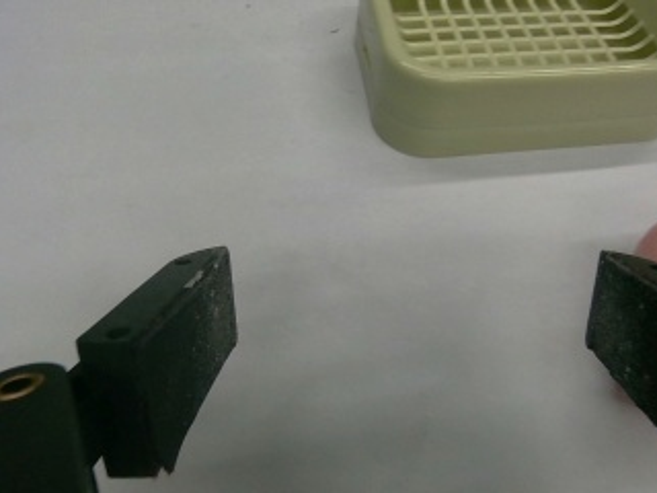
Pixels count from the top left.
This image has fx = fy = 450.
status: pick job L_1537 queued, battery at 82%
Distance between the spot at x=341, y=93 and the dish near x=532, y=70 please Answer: About 7.4 cm.
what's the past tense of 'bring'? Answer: Brought
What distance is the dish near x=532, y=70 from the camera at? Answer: About 13.8 cm.
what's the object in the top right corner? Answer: It's a plastic tray with a grid insert, which looks like a soap dish.
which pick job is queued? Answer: L_1537
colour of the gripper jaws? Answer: Black or very dark
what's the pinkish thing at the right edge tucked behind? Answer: It's partly hidden behind the right gripper jaw.
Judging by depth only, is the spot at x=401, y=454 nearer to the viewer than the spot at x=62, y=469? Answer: No.
